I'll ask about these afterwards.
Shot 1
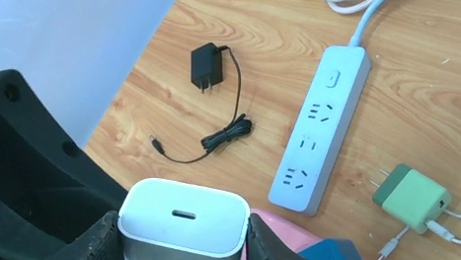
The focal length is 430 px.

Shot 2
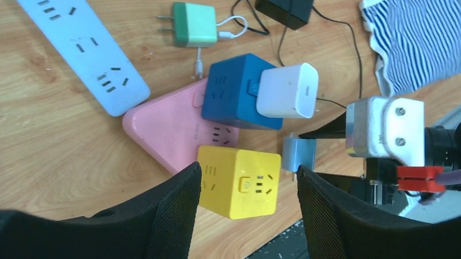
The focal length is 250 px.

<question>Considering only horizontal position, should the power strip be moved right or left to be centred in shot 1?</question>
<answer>left</answer>
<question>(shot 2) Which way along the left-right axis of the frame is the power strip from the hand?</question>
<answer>left</answer>
